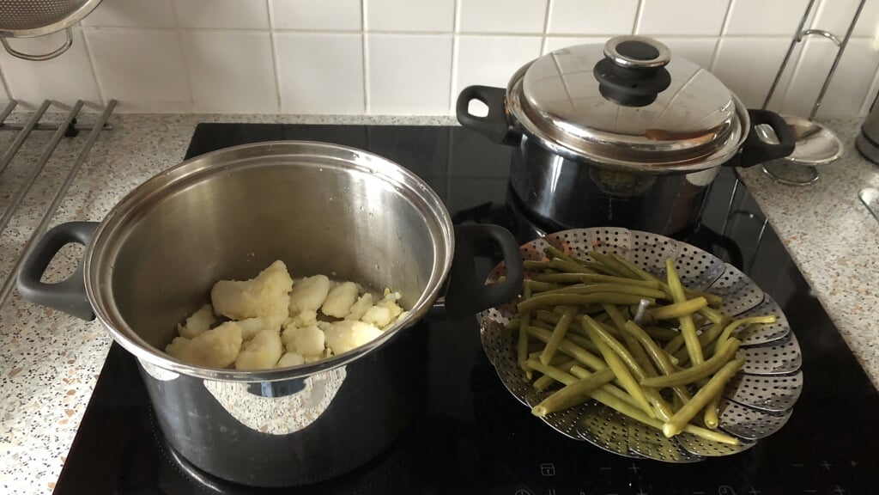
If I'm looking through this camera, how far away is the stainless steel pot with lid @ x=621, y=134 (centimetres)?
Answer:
around 78.3 cm
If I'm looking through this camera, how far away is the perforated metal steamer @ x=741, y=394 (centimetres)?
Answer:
around 70.8 cm
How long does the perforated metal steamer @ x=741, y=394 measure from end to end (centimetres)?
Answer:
around 24.4 cm
